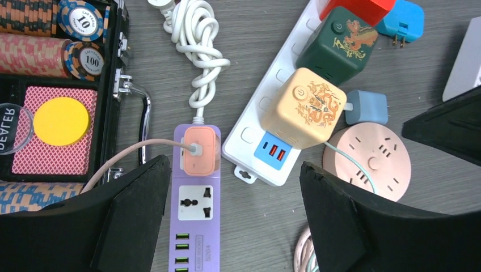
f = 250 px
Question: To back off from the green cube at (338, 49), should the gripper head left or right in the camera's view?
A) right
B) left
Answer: B

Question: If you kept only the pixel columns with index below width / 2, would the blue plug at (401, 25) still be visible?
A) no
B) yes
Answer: A

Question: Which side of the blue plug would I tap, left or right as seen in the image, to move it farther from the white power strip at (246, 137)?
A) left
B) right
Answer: A

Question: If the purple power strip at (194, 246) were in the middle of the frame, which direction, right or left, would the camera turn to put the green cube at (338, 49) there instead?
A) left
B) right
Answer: B

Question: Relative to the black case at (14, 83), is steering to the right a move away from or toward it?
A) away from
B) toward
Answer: A

